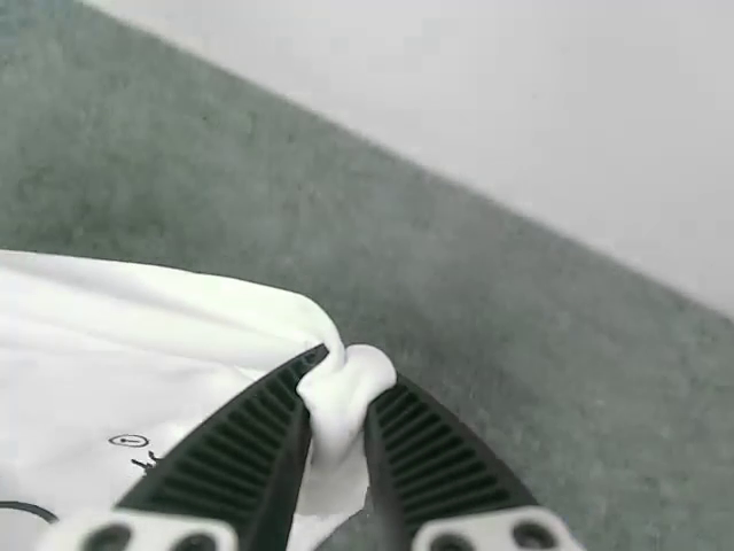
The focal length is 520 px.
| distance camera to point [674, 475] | 0.41 metres. |
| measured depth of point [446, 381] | 0.38 metres. |
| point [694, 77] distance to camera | 0.31 metres. |
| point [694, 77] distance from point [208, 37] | 0.34 metres. |
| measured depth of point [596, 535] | 0.37 metres. |
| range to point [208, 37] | 0.39 metres. |
